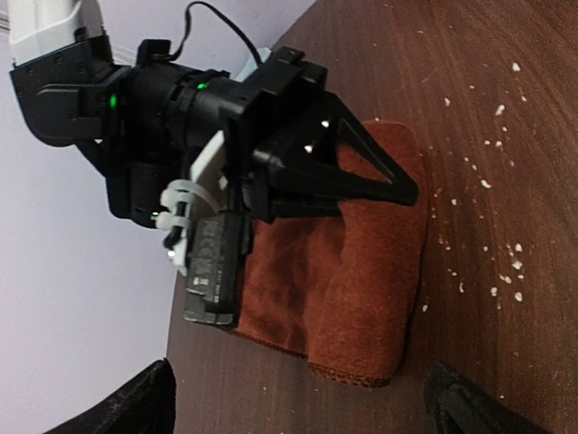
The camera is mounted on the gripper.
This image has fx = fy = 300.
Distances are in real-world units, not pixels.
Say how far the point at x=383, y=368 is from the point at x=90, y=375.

56.9 cm

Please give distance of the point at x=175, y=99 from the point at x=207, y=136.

3.6 cm

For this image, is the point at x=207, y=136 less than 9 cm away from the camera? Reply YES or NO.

NO

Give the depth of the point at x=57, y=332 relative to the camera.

42.1 cm

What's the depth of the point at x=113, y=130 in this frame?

16.9 cm

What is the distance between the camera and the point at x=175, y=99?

16.6 cm

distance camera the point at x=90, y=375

43.5 cm

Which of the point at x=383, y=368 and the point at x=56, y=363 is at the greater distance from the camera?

the point at x=56, y=363

